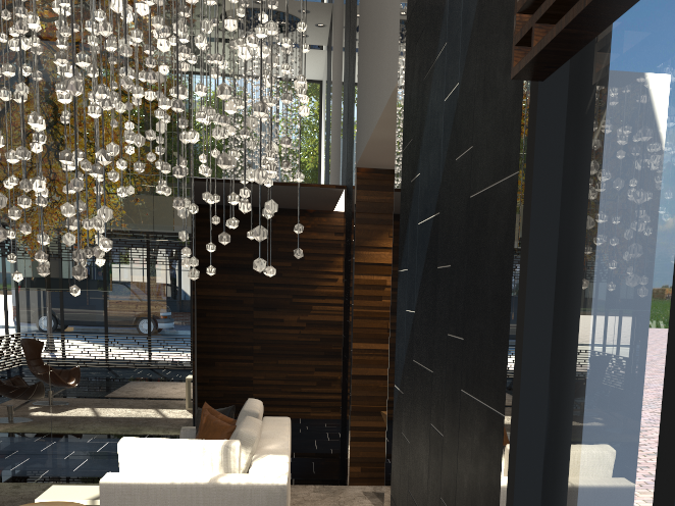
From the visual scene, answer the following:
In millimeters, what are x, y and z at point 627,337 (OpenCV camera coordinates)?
(429, 120, 1283)

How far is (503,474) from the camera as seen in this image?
6.57ft

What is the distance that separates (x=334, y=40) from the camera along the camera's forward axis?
9324 mm

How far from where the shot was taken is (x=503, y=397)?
2.05m

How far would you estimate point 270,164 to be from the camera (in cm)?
312

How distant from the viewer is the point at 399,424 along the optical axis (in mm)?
4081

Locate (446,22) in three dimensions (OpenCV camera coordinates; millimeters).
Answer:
(377, -760, 3222)

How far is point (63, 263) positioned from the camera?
820cm

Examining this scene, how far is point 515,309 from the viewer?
1.99m

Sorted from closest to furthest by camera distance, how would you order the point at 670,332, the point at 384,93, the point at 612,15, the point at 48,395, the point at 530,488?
the point at 670,332, the point at 612,15, the point at 530,488, the point at 384,93, the point at 48,395

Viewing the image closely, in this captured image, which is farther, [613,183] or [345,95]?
[345,95]

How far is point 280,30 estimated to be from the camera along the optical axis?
930 cm

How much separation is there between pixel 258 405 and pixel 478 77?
4756 mm

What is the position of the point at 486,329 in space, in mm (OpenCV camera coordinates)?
(387, 193, 2281)

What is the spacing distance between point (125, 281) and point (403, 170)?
17.8 ft

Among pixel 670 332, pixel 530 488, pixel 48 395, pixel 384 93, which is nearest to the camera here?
pixel 670 332

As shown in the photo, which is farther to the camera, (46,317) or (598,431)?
(46,317)

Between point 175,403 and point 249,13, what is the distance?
12.6 ft

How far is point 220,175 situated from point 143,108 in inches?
46.0

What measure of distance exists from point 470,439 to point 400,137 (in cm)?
235

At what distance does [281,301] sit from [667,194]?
1101cm

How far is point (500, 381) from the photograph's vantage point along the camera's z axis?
2.10 m

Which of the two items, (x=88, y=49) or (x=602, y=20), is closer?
(x=602, y=20)
